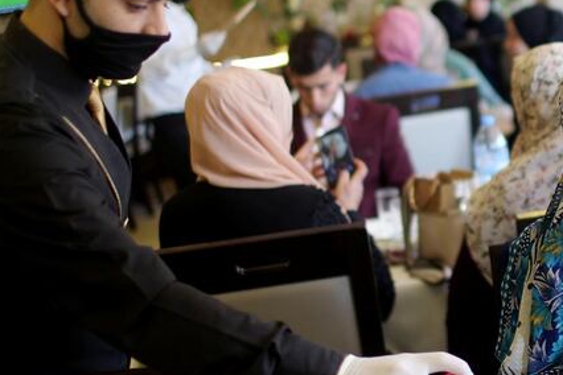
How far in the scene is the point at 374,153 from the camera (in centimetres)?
421

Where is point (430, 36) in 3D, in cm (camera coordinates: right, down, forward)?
(75, -76, 612)

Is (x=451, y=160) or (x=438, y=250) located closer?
(x=438, y=250)

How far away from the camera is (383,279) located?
2824 millimetres

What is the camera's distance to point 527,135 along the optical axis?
109 inches

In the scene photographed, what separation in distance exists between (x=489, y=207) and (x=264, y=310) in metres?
0.55

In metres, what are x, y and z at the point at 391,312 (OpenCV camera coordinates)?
(0.27, 0.31, 2.99)

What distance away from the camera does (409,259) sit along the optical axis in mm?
3128

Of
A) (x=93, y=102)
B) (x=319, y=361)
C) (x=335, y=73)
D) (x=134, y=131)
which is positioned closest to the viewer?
(x=319, y=361)

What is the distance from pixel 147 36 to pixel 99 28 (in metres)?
0.07

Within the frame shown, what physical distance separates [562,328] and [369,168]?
7.89 feet

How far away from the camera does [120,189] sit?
1.83 metres

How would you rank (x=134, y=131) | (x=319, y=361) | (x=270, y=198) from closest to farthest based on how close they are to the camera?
1. (x=319, y=361)
2. (x=270, y=198)
3. (x=134, y=131)

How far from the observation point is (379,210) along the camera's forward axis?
3784 millimetres

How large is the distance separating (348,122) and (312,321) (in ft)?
6.49

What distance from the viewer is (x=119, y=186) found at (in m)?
1.82

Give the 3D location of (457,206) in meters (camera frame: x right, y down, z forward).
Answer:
(0.43, 0.05, 2.94)

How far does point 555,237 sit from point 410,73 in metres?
3.47

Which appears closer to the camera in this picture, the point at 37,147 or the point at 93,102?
the point at 37,147

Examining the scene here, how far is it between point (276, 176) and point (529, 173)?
2.03 ft

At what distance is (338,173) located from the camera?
3.49 m

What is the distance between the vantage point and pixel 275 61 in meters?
10.8

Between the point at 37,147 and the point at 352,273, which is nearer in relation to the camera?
the point at 37,147
